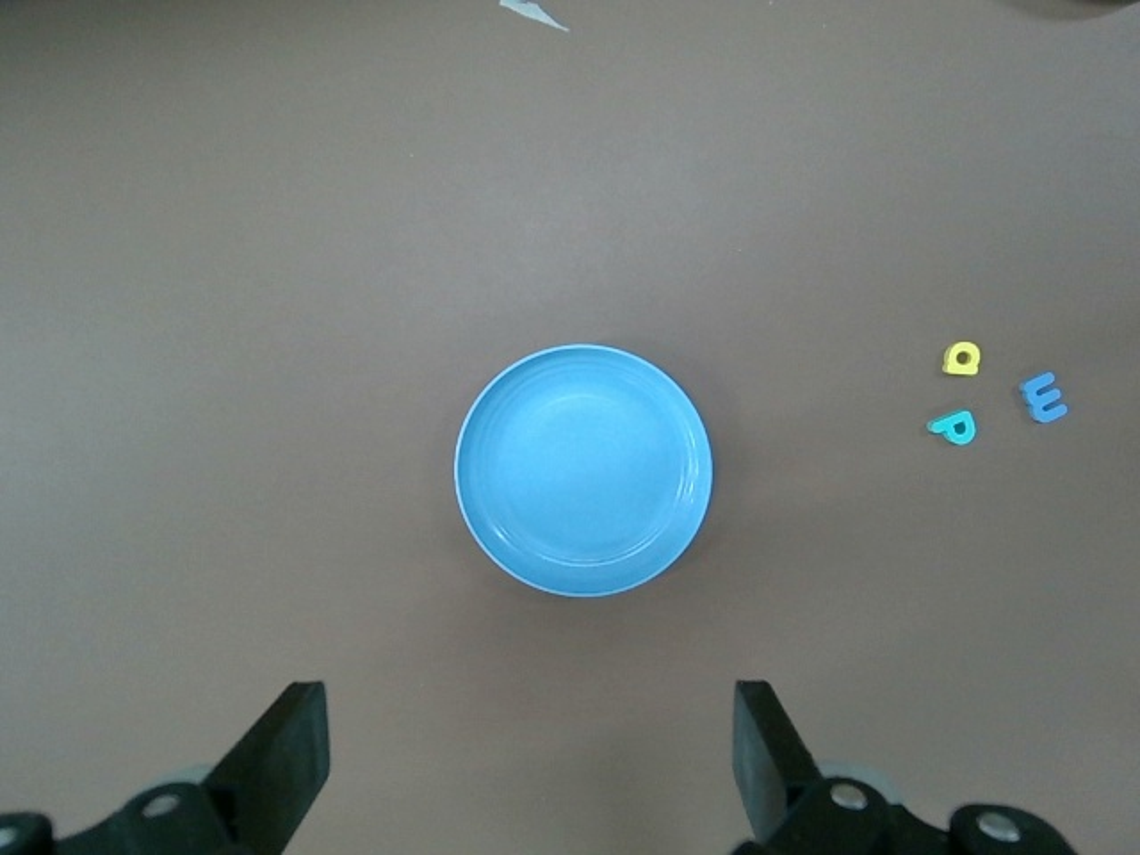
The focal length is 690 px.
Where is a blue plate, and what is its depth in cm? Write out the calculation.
Pixel: (583, 455)
Opposite edges: (455, 471), (711, 471)
Apparent size = 711 - 455 = 256 px
Real size ≈ 19.7 cm
Distance = focal length · real size / apparent size = 690 · 19.7 / 256 = 53.1 cm
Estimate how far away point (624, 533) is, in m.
0.553
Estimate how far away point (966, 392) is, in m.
0.534
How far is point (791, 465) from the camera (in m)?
0.548
